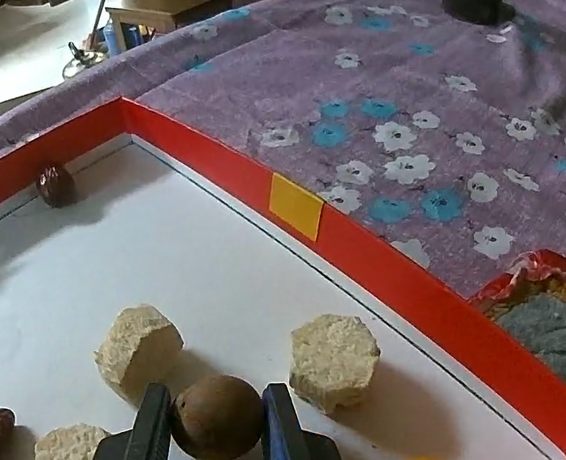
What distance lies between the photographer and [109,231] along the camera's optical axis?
0.609ft

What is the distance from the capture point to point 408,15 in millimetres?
364

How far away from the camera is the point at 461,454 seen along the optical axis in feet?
0.387

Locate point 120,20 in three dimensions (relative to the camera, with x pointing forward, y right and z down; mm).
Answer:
(1330, -509, -715)

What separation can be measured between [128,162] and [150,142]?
0.016 meters

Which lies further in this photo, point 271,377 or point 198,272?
point 198,272

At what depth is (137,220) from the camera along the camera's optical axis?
0.191 meters

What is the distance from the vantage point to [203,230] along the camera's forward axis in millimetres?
186

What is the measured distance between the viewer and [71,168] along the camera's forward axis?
215mm

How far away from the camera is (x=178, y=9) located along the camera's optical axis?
118.7 centimetres

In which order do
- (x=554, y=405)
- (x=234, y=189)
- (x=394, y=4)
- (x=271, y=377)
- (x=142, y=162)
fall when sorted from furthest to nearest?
(x=394, y=4)
(x=142, y=162)
(x=234, y=189)
(x=271, y=377)
(x=554, y=405)

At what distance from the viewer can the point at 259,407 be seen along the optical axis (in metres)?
0.108

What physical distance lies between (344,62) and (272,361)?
22.6 centimetres

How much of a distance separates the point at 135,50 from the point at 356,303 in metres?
0.256

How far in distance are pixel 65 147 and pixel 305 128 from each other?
0.419ft

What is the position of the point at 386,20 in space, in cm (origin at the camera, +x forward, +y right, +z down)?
(35.2, 9.3, -17.9)

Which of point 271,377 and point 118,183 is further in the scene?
point 118,183

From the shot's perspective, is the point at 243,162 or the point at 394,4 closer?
the point at 243,162

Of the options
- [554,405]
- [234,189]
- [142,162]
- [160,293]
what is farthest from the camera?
[142,162]

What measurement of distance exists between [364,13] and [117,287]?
0.316 metres

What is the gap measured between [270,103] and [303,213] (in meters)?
0.120

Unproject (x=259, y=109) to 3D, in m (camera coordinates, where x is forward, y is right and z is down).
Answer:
(0.259, -0.012, -0.071)

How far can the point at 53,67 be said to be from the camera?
2052mm
